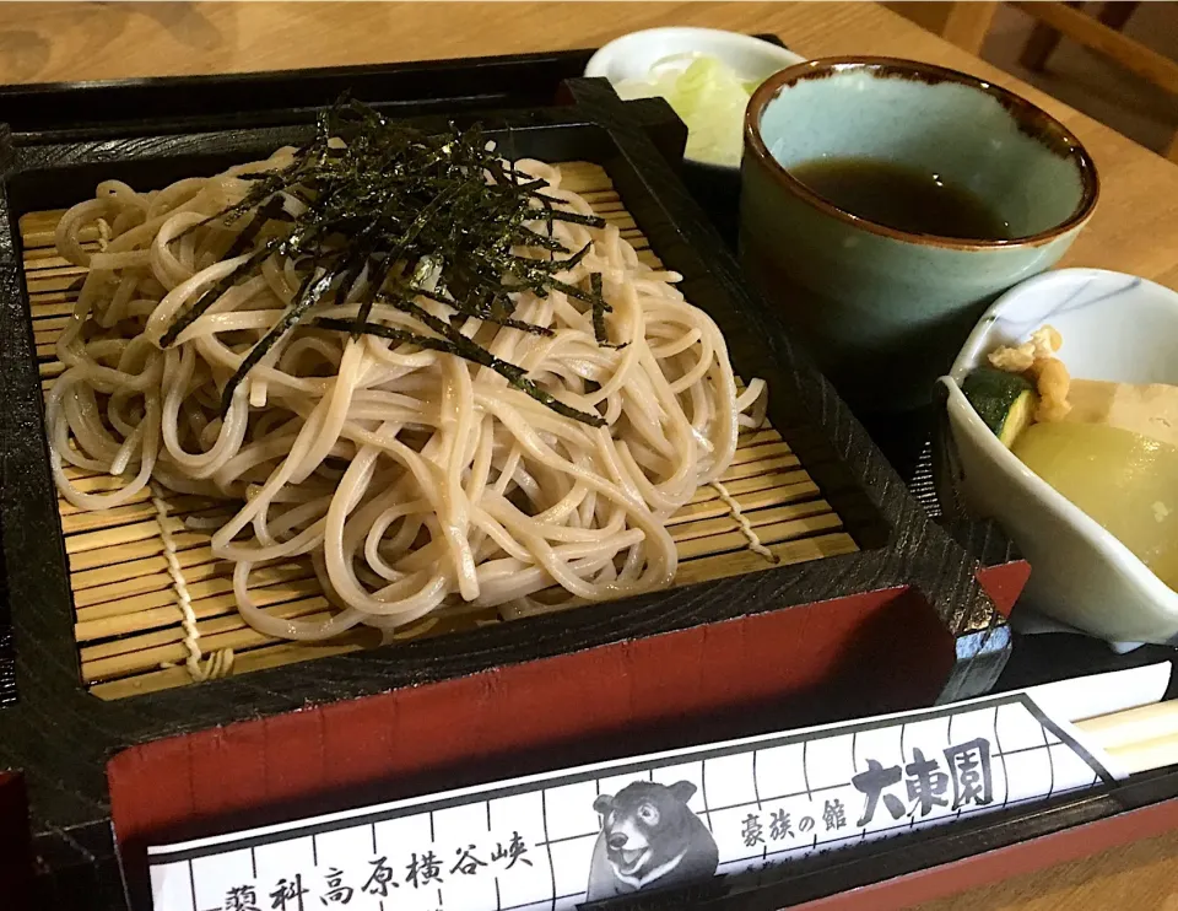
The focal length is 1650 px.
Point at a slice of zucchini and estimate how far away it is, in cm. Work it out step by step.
Location: (1001, 402)
Edge pixels: (974, 371), (1025, 429)
Span in pixels = √((1025 − 974)² + (429 − 371)²) = 77 px
Actual span ≈ 1.8 cm
Distance = focal length × actual span / span in pixels = 1650 × 1.8 / 77 = 38.6 cm
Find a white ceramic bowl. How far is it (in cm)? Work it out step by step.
Location: (689, 41)
Edge pixels: (595, 53), (804, 58)
Span in pixels = √((804 − 595)² + (58 − 53)²) = 209 px
Actual span ≈ 6.9 cm
Distance = focal length × actual span / span in pixels = 1650 × 6.9 / 209 = 54.5 cm
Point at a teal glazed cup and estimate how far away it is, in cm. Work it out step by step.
Location: (885, 269)
Edge pixels: (792, 335), (1012, 95)
Span in pixels = √((1012 − 792)² + (335 − 95)²) = 326 px
Actual span ≈ 8.5 cm
Distance = focal length × actual span / span in pixels = 1650 × 8.5 / 326 = 43.0 cm
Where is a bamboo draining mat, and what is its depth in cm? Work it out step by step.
Location: (150, 598)
Edge pixels: (70, 543), (819, 500)
Span in pixels = √((819 − 70)² + (543 − 500)²) = 750 px
Actual span ≈ 16.1 cm
Distance = focal length × actual span / span in pixels = 1650 × 16.1 / 750 = 35.4 cm
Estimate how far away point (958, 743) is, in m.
0.34
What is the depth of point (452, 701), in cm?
33.1
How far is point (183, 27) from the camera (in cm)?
54.4
